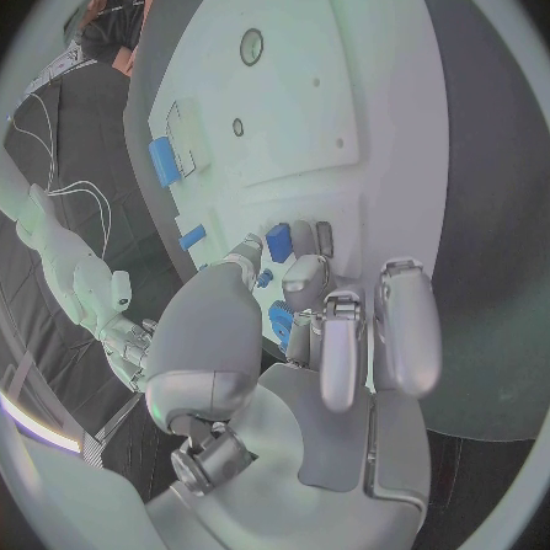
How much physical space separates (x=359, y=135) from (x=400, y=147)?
0.91 inches

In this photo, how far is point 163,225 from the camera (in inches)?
18.96

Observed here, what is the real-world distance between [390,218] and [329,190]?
0.142 feet

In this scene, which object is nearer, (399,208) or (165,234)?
(399,208)

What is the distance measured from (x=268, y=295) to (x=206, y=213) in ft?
0.41

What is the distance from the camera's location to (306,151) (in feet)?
0.31

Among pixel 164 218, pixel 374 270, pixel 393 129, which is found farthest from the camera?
pixel 164 218

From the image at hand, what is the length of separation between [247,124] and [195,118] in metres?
0.08

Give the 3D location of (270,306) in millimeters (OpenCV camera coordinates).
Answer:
(-8, 38, 250)

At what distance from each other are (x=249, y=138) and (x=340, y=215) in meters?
0.09

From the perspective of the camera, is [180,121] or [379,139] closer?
[379,139]

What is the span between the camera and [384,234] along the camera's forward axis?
9.3 cm

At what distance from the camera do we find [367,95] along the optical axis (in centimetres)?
6.0

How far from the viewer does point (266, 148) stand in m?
0.11

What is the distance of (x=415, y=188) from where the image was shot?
0.224 feet

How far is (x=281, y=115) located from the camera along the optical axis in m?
0.09

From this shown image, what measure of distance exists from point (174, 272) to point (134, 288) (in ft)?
1.15

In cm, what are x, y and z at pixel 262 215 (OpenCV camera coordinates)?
(-1.2, -4.4, 15.2)

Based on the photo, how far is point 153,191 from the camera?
39.2 centimetres

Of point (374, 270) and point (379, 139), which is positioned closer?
point (379, 139)

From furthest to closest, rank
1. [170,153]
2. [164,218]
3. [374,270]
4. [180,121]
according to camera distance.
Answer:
[164,218]
[170,153]
[180,121]
[374,270]

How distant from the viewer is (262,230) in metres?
0.16

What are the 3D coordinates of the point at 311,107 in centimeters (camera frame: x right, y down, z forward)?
(2.1, -7.8, 7.7)
